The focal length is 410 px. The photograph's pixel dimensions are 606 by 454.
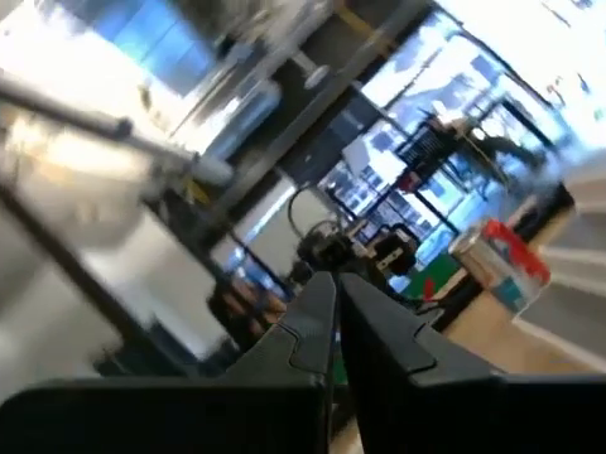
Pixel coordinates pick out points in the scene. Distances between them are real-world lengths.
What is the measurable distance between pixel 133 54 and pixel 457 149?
278.3cm

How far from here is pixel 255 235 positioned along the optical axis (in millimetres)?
4066

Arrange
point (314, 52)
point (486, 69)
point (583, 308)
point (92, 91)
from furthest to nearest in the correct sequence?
point (314, 52), point (486, 69), point (92, 91), point (583, 308)

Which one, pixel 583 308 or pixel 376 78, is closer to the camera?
pixel 583 308

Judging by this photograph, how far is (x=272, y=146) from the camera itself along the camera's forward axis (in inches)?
161.95

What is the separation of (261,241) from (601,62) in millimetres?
3375

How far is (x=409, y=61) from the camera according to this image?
3.862m

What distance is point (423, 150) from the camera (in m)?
3.787

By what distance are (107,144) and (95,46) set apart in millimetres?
617

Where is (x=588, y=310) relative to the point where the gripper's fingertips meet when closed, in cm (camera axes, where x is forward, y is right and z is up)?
(25.8, 24.7, -5.8)

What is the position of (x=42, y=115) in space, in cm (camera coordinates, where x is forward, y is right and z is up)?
(218.4, -139.3, 59.7)

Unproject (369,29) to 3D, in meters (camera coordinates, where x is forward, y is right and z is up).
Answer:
(3.933, 0.637, 1.902)

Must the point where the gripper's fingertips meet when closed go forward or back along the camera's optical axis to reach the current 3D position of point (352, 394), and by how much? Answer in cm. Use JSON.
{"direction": "back", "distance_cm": 1.8}

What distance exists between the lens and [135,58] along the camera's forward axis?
2.925 m

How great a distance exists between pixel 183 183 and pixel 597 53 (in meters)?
3.862

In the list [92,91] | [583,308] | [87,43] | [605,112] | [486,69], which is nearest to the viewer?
[583,308]

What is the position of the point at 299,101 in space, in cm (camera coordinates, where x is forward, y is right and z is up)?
(406.8, -3.2, 124.3)

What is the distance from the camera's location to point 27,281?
3.043m

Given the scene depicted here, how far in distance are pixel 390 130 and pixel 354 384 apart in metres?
3.986

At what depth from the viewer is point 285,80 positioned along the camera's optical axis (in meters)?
4.088

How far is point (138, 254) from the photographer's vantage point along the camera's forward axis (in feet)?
11.730

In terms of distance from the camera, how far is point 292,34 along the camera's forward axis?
379.8 cm

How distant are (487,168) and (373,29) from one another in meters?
1.708

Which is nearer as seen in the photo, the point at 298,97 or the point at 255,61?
the point at 255,61

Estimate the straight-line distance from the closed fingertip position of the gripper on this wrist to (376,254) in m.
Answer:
0.560

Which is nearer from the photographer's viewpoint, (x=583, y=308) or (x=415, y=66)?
(x=583, y=308)

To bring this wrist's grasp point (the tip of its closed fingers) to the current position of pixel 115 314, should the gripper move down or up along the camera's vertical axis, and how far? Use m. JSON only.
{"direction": "down", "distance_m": 0.204}
